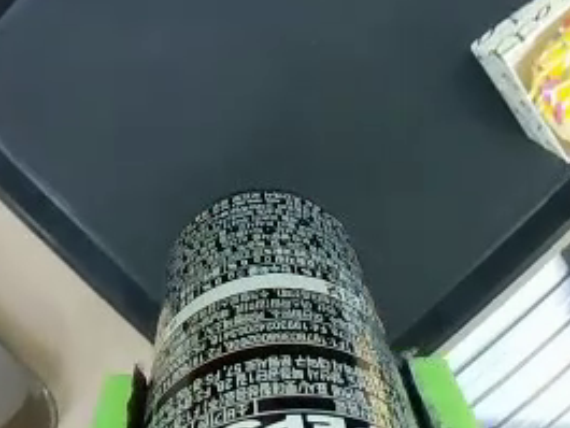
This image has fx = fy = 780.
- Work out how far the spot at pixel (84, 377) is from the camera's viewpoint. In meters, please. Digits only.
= 0.370
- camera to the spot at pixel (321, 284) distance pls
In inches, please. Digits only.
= 5.9
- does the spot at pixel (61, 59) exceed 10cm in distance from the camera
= Yes
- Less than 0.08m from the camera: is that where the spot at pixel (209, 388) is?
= No
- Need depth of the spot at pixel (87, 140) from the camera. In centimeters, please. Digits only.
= 33.0
